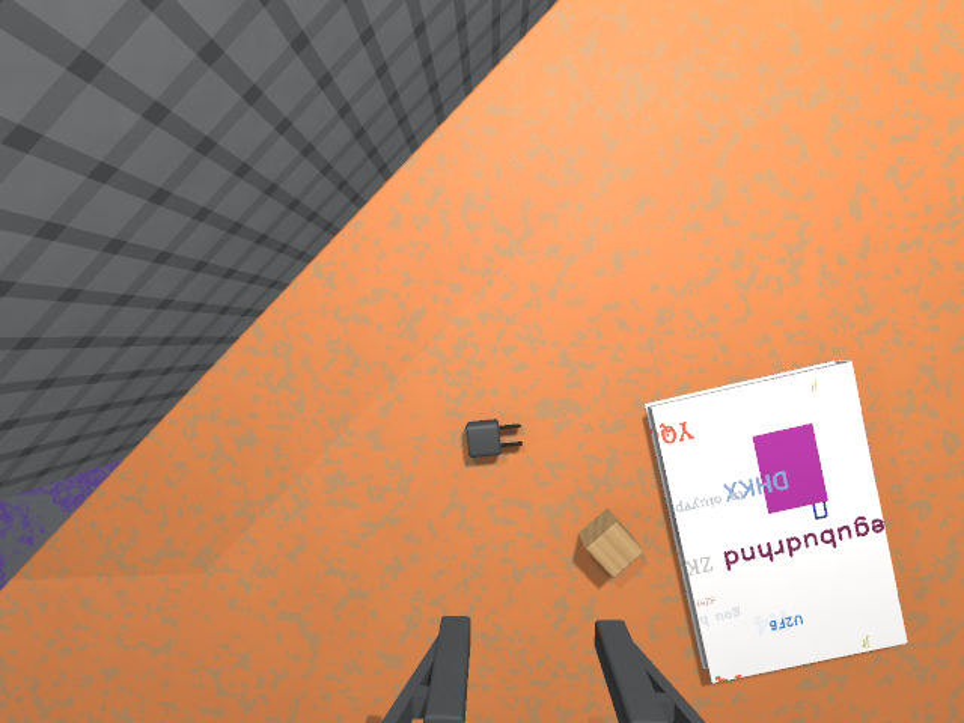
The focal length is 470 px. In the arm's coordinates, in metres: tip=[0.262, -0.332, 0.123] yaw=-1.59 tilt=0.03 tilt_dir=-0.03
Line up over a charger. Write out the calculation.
Charger: pixel (487, 437)
Where the gripper would land: (507, 446)
Error right in the picture ≈ -0.014 m
Error up in the picture ≈ 0.007 m
Picture right, in the arm's axes = (cos(yaw), sin(yaw)) = (cos(-1.59), sin(-1.59)) = (-0.019, -1.000)
Picture up, in the arm's axes = (-sin(yaw), cos(yaw)) = (1.000, -0.019)
Move = error right * picture right + error up * picture up = -0.014 * (-0.019, -1.000) + 0.007 * (1.000, -0.019) = (0.007, 0.014) m
Goal = tip + move = (0.262, -0.332) + (0.007, 0.014) = (0.269, -0.318) m
Distance to move = sqrt(0.007^2 + 0.014^2) = 0.016 m
Lined up already (within 0.02 m)? 0.016 < 0.02, so yes
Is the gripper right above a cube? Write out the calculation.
Cube: pixel (610, 543)
Where the gripper would land: (507, 446)
Error right in the picture ≈ 0.069 m
Error up in the picture ≈ -0.061 m
Picture right, in the arm's axes = (cos(yaw), sin(yaw)) = (cos(-1.59), sin(-1.59)) = (-0.019, -1.000)
Picture up, in the arm's axes = (-sin(yaw), cos(yaw)) = (1.000, -0.019)
Move = error right * picture right + error up * picture up = 0.069 * (-0.019, -1.000) + (-0.061) * (1.000, -0.019) = (-0.062, -0.068) m
Goal = tip + move = (0.262, -0.332) + (-0.062, -0.068) = (0.200, -0.400) m
Distance to move = sqrt((-0.062)^2 + (-0.068)^2) = 0.092 m
Lined up (within 0.02 m)? 0.092 >= 0.02, so no
